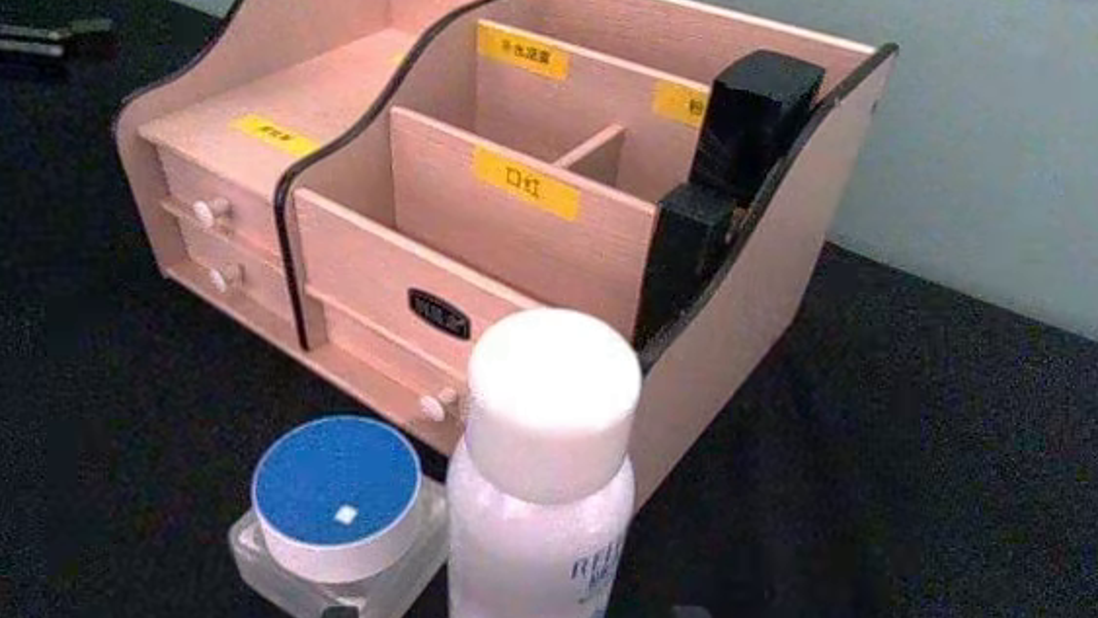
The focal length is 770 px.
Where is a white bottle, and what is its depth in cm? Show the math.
Location: (533, 566)
Edge pixels: (448, 521), (627, 531)
Size in pixels = sqrt((627 - 448)^2 + (531 - 521)^2) = 179 px
Actual size: about 4.0 cm
Distance from the camera = focal length * actual size / size in pixels = 770 * 4.0 / 179 = 17.2 cm
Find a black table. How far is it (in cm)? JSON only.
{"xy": [36, 505], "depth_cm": 30.2}
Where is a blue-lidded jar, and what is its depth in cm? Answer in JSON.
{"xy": [340, 505], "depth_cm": 23.7}
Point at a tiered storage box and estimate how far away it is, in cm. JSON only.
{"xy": [424, 213], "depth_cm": 34.7}
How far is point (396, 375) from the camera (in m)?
0.341
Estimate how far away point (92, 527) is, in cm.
29.6
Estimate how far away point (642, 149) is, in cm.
32.5
